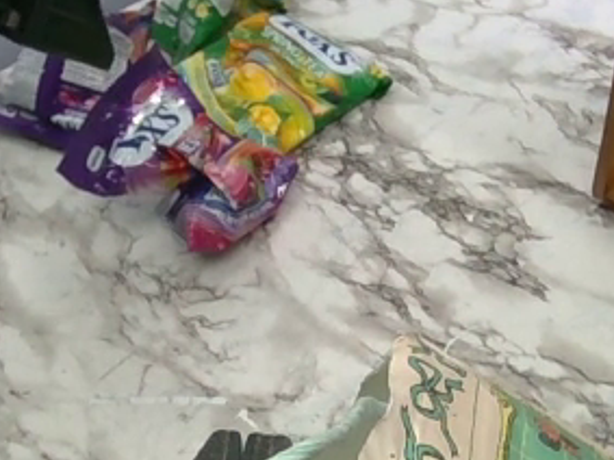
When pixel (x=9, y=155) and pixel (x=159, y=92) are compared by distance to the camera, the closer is pixel (x=159, y=92).
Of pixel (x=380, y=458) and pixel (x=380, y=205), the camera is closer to pixel (x=380, y=458).
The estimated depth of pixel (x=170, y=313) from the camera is 58.1 centimeters.
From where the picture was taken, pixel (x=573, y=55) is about 74.7 centimeters away.
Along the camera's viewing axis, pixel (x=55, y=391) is 54.3 centimeters out.
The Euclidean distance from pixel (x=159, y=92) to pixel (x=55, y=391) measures 22.9 centimeters.
